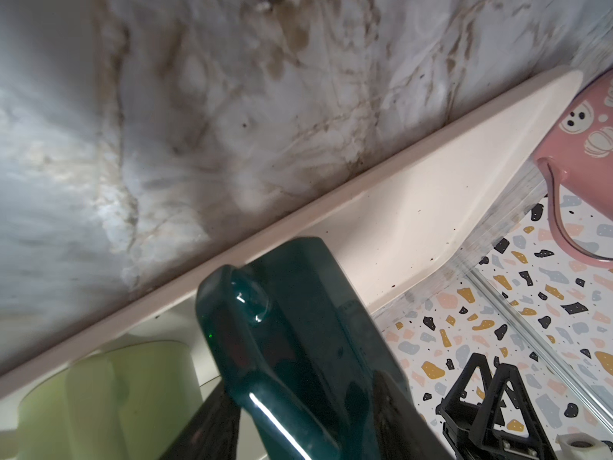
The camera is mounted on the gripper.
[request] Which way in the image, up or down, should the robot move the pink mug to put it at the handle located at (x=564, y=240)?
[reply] Down.
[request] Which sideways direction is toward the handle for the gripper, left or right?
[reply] Right.
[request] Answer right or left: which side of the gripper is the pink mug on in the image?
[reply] Right.
